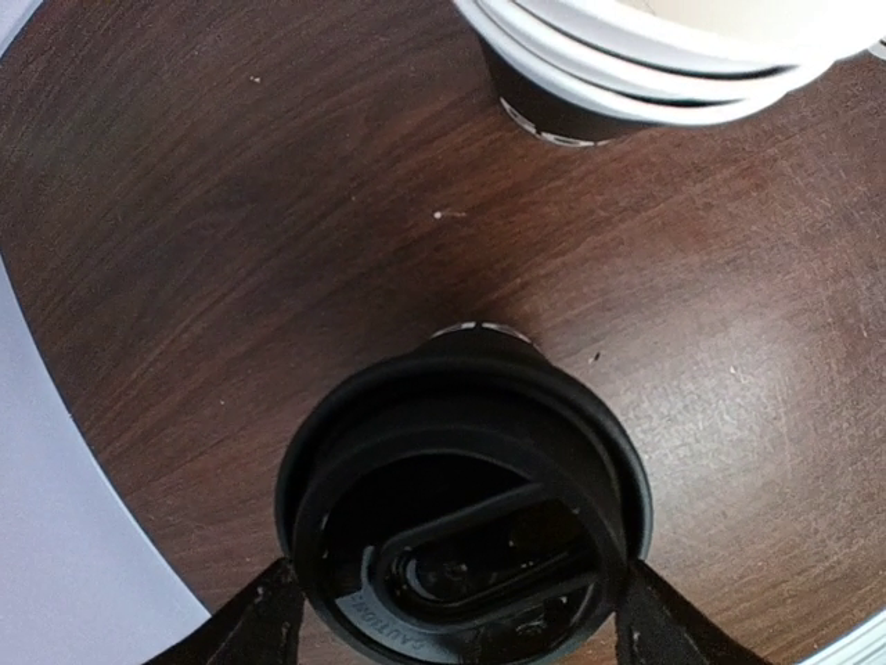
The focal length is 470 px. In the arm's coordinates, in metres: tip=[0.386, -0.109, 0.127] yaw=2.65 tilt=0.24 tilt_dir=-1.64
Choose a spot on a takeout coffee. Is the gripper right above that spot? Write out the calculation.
Takeout coffee: at (464, 485)
Where the gripper would land: (459, 587)
Error right in the image ≈ 0.001 m
Error up in the image ≈ 0.026 m
Image right, in the arm's axes = (cos(yaw), sin(yaw)) = (cos(2.65), sin(2.65)) = (-0.882, 0.472)
Image up, in the arm's axes = (-sin(yaw), cos(yaw)) = (-0.472, -0.882)
Move = error right * image right + error up * image up = 0.001 * (-0.882, 0.472) + 0.026 * (-0.472, -0.882) = (-0.013, -0.022) m
Target = tip + move = (0.386, -0.109) + (-0.013, -0.022) = (0.373, -0.131) m
Distance to move = sqrt((-0.013)^2 + (-0.022)^2) = 0.026 m
Lined up (within 0.02 m)? 0.026 >= 0.02, so no
